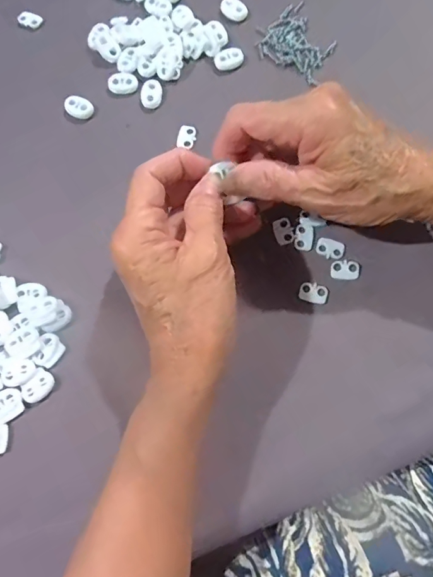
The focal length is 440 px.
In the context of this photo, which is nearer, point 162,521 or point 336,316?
point 162,521

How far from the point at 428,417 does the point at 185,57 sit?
1.027ft

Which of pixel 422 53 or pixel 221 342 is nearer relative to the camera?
pixel 221 342

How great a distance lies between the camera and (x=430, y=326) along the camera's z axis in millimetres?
289

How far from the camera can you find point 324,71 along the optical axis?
0.606 metres

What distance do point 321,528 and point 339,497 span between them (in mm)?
24

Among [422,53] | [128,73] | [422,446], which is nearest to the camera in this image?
[422,446]

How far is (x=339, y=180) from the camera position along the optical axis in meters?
0.232

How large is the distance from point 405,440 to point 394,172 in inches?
6.63

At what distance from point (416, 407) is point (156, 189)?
0.213 metres

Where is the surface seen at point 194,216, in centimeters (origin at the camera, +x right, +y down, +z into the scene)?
(-1.2, -3.9, 23.6)

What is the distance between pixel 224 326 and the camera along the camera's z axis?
22.0cm

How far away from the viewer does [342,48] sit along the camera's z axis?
0.583 metres

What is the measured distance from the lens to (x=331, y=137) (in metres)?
0.226

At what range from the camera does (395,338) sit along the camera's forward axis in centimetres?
29.0

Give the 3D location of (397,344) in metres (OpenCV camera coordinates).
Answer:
(0.120, 0.037, 0.290)

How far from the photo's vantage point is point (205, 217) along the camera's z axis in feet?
0.764

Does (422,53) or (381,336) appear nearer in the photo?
(381,336)

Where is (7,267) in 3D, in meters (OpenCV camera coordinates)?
(-0.286, -0.029, 0.599)

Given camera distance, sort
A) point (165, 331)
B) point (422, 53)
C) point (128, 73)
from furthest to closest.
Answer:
point (422, 53) > point (128, 73) > point (165, 331)

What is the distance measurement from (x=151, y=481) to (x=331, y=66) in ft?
1.923

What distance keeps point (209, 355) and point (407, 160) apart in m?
0.145

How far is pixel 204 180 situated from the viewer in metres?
0.256
